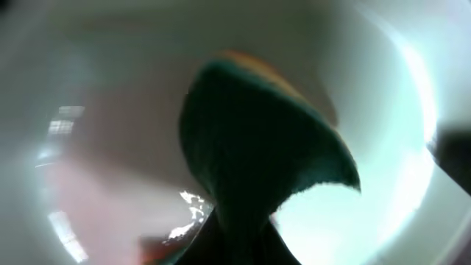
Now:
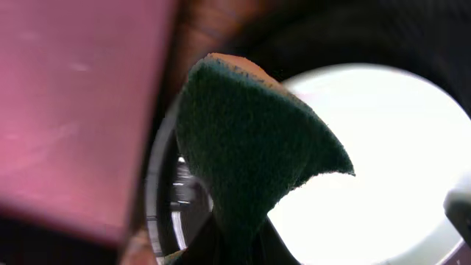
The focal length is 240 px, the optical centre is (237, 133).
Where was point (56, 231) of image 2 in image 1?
out of view
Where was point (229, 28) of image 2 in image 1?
out of view
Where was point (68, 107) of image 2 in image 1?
out of view
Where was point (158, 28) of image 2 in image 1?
out of view
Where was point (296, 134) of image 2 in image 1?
moved
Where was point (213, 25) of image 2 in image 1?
out of view
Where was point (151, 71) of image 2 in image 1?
out of view
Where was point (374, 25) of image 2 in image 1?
out of view
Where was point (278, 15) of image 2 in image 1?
out of view
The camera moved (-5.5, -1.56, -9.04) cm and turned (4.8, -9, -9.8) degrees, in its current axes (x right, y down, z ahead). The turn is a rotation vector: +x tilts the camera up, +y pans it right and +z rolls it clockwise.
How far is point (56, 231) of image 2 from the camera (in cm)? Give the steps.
In image 1: out of view, so can't triangulate
Depth by eye ≈ 22.2 cm
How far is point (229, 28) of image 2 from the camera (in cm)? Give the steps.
In image 1: out of view, so can't triangulate
Depth by eye ≈ 15.9 cm
